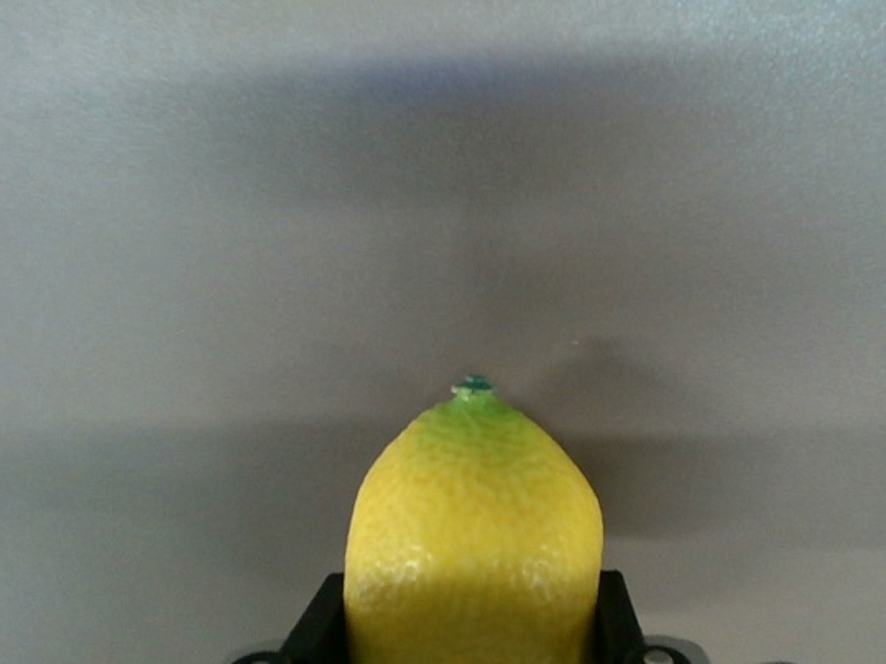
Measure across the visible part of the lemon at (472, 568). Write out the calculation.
True size ≈ 5.7 cm
Endpoints: (345, 563), (598, 573)
Size in pixels = √((598 - 345)² + (573 - 563)²) = 253 px
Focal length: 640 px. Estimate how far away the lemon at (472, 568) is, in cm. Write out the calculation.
Distance from the camera = focal length · true size / size in pixels = 640 · 5.7 / 253 = 14.4 cm
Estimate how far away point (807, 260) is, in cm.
15.0
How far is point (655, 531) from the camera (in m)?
0.191
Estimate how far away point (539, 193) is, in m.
0.154
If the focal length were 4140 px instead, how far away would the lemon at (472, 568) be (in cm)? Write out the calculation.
Distance from the camera = focal length · true size / size in pixels = 4140 · 5.7 / 253 = 93.3 cm
